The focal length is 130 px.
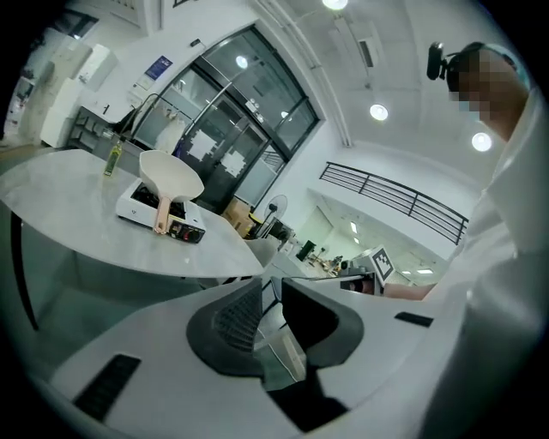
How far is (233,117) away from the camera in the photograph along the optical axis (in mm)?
2402

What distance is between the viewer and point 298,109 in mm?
3207

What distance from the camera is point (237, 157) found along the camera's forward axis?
2.92 m

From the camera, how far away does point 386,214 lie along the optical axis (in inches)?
108.34

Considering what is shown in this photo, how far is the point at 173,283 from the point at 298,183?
13.270 ft

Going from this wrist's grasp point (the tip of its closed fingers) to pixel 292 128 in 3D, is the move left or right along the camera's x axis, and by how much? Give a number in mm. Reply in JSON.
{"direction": "right", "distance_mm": 579}

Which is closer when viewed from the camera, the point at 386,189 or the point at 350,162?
the point at 386,189

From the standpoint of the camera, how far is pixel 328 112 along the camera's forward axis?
10.928 ft

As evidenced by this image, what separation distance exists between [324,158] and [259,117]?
2714 mm

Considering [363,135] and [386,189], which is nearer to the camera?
[386,189]

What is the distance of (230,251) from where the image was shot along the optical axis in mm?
657

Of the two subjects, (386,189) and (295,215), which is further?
(295,215)

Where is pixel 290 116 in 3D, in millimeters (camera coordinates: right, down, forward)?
(483, -3010, 3180)

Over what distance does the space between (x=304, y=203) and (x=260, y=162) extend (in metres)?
2.24

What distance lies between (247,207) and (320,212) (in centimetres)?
348.6

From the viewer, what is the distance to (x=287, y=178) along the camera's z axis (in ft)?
12.52

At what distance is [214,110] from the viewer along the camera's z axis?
2.11 m

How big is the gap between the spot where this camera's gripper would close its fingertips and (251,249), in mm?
1056

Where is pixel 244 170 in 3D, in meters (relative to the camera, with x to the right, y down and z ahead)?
(-0.747, -1.270, 3.191)

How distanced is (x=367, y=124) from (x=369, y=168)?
1399mm

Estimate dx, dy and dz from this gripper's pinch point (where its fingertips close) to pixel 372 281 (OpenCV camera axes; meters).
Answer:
(0.182, 0.067, 0.089)

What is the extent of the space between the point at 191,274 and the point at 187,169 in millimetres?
513

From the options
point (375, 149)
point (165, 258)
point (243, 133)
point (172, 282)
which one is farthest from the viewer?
point (375, 149)

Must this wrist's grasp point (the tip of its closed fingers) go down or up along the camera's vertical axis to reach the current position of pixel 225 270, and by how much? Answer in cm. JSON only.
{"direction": "down", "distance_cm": 15.5}

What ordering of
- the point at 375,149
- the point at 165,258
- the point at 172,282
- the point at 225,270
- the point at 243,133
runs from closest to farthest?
the point at 165,258 < the point at 225,270 < the point at 172,282 < the point at 243,133 < the point at 375,149

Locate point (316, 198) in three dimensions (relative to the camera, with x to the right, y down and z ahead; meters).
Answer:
(1.697, -0.832, 5.023)

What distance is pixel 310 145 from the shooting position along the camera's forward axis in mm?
3633
